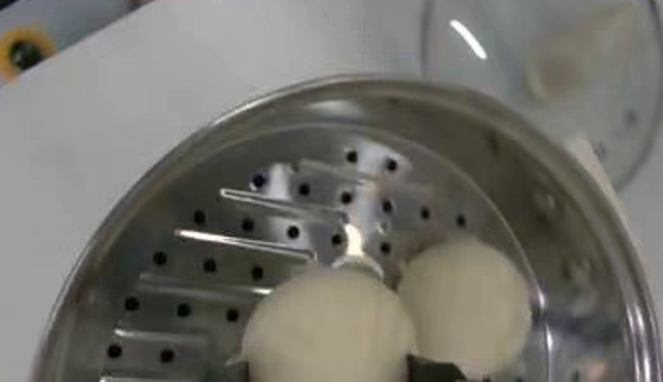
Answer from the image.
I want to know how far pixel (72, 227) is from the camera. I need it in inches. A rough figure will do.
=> roughly 15 in
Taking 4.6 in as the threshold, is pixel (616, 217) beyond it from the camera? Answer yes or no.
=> yes
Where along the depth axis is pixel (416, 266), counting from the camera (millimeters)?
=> roughly 311 mm
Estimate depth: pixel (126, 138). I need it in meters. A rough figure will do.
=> roughly 0.42 m
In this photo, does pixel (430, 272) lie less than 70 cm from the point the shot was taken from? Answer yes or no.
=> yes
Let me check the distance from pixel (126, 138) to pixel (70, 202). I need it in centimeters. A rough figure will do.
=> roughly 6 cm
